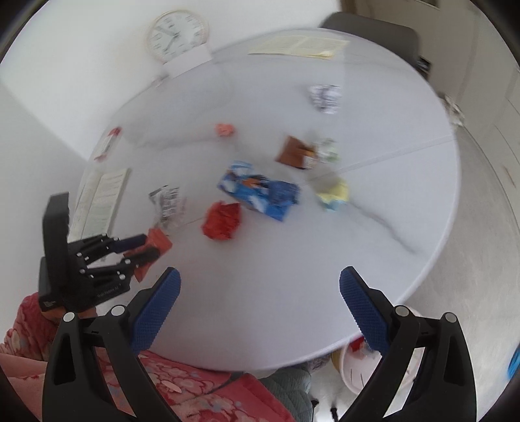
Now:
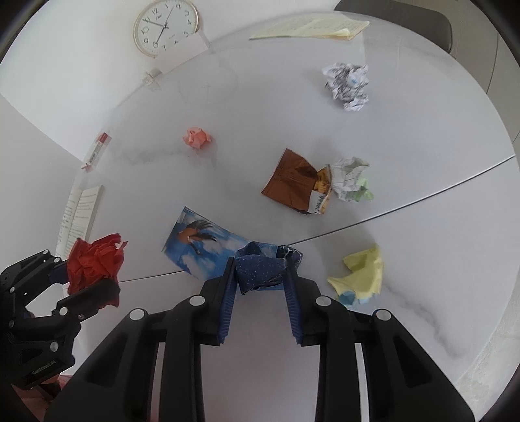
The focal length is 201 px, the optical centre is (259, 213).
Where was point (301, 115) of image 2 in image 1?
[295, 116]
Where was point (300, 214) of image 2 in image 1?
[299, 169]
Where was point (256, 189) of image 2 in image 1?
[270, 158]
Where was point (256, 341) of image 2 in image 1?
[280, 244]
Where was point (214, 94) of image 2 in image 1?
[228, 98]
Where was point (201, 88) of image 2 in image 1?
[215, 93]
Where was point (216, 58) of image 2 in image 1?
[222, 68]
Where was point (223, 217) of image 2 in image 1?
hidden
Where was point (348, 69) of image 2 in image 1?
[325, 88]
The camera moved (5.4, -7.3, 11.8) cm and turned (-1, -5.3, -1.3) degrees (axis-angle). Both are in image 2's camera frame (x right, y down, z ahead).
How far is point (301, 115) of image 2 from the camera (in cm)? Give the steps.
Match in image 1: (295, 116)
Lens distortion: too large to triangulate
Depth by eye ≈ 22.5 cm
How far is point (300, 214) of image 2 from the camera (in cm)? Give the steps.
Match in image 1: (299, 169)
Lens distortion: small
Without the rotation = (299, 169) rotated by (1, 5.3, 1.3) degrees = (320, 165)
Shift in y = 165 - 214 = -49 px
Pixels from centre = 165 - 213 = -48 px
Depth = (focal length · move down - pixels from centre · move ahead) / shift = (201 · (-7.3) - (-48) · 11.8) / (-49) = (-1467.3 - (-566.4)) / (-49) = -900.9 / (-49) = 18.4 cm
